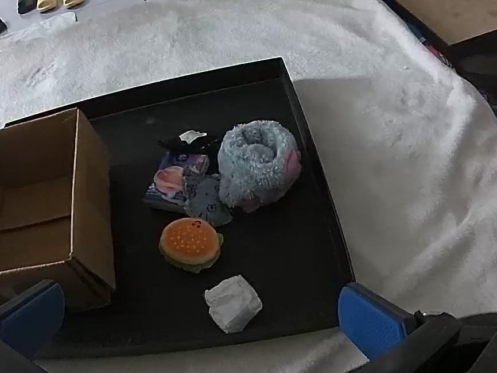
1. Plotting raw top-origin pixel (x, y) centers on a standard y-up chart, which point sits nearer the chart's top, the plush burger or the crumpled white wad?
The crumpled white wad.
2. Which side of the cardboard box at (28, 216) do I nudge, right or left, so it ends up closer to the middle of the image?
Left.
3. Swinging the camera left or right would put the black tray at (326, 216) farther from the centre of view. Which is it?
Left.
